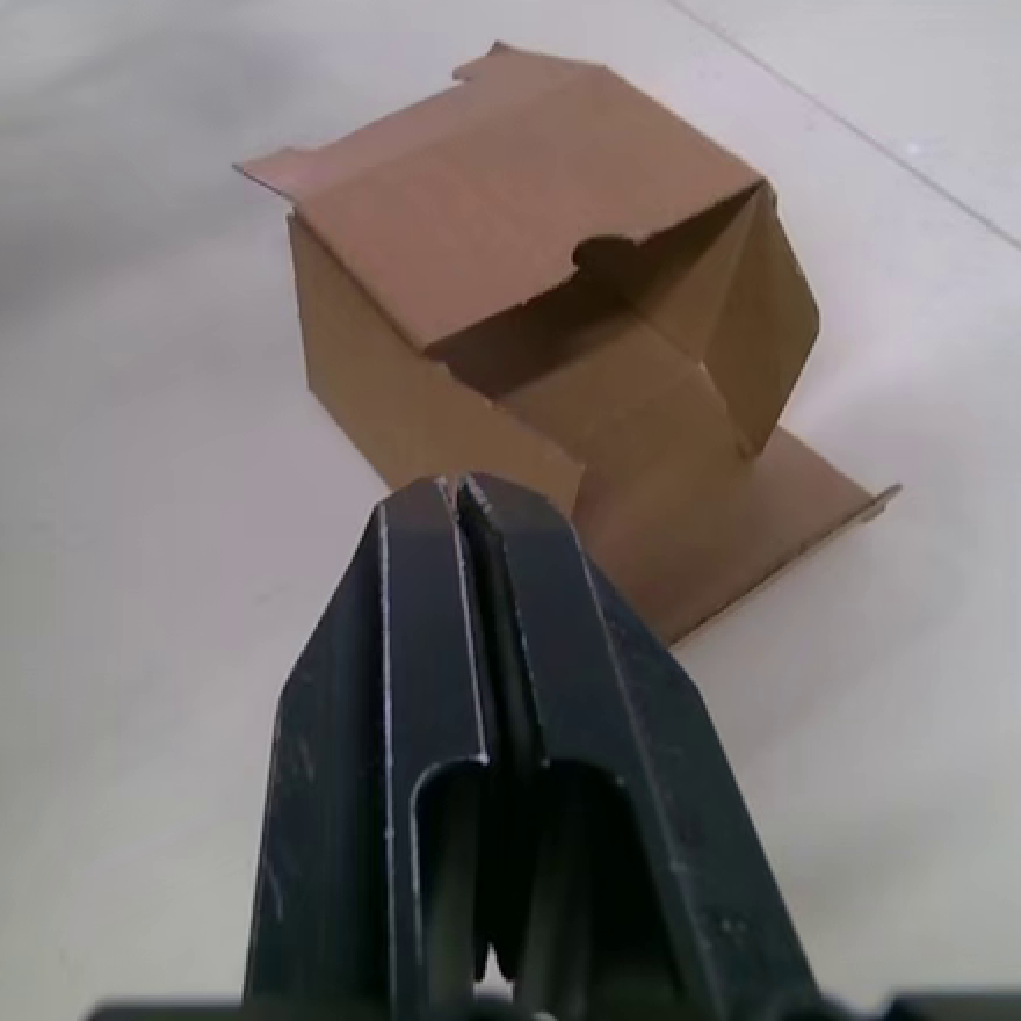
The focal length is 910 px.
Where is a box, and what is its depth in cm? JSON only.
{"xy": [513, 300], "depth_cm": 20.2}
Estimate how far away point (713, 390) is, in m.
0.26
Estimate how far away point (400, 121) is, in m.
0.25
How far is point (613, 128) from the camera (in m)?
0.23
